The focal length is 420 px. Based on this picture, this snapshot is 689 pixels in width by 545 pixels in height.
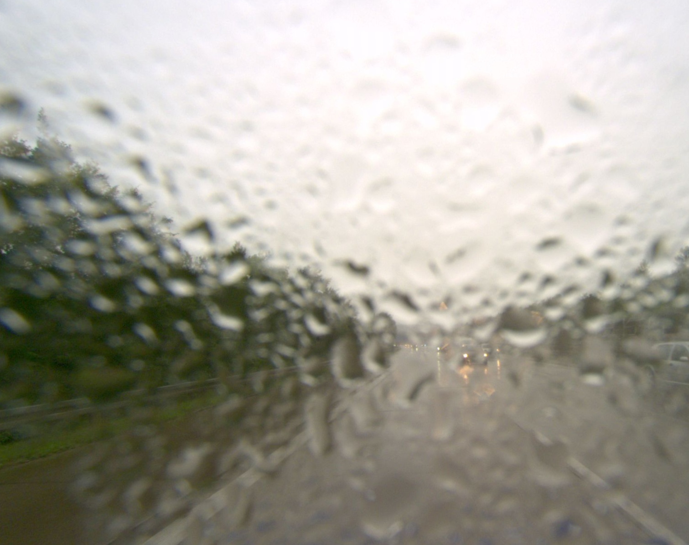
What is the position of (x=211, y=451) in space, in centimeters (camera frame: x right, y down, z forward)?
(-219, 304, 717)

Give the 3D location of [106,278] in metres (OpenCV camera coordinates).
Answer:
(-7.83, 0.40, 16.33)

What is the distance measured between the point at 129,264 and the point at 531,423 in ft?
53.6

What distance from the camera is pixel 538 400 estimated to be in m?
11.0

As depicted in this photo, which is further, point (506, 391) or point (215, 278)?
point (215, 278)

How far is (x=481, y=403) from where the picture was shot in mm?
11121

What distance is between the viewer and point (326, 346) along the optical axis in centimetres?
4645

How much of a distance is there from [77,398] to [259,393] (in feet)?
16.7

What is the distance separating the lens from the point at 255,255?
32.9 m

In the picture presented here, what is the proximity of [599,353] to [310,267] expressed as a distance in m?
30.0

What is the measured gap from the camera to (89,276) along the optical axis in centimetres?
1569

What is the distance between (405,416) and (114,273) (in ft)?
38.7

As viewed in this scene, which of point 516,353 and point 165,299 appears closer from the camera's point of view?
point 165,299

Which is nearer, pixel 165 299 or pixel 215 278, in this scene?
pixel 165 299

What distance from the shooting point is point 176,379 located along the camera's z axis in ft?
57.4

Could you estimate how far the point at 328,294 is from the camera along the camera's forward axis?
148 feet

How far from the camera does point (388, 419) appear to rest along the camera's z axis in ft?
29.5

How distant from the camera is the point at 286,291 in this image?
31.9m

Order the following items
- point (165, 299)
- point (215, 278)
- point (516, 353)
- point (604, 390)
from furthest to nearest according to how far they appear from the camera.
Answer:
1. point (516, 353)
2. point (215, 278)
3. point (165, 299)
4. point (604, 390)

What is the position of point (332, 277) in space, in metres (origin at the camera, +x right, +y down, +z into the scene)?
(-0.79, 0.74, 46.85)

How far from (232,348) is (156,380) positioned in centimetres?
644

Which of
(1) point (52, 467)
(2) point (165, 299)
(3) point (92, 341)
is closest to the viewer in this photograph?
(1) point (52, 467)

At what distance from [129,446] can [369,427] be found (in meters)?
4.60
